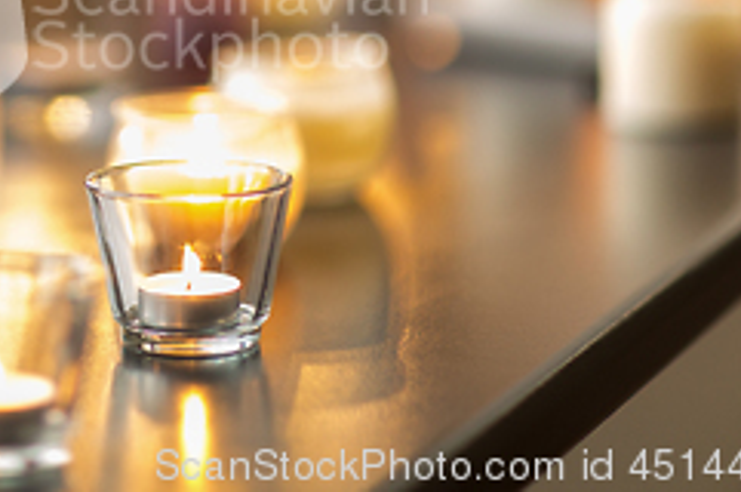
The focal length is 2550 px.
1. distance camera the white candle at (671,53)
Measure in cm. Digits only.
116.5
2. Please, the length of the glass jar at (207,133)? Measure in cm. Digits only.
7.3
3. depth from camera for the glass jar at (207,133)
Measure in cm. Digits only.
96.1
4. What's the 3D distance the glass jar at (207,133) to the white candle at (671,53)? Measure in cm. Digits only.
30.5
